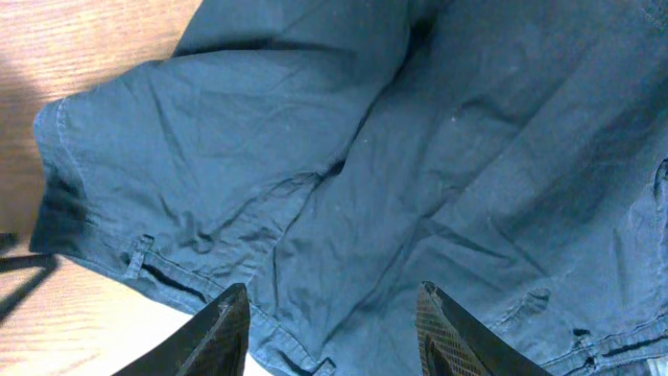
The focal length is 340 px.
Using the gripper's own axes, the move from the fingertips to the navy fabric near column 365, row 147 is 3 centimetres right, 3 centimetres down and 24 centimetres forward.
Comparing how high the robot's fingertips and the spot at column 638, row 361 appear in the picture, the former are higher.
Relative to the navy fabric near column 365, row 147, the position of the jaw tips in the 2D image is lower.
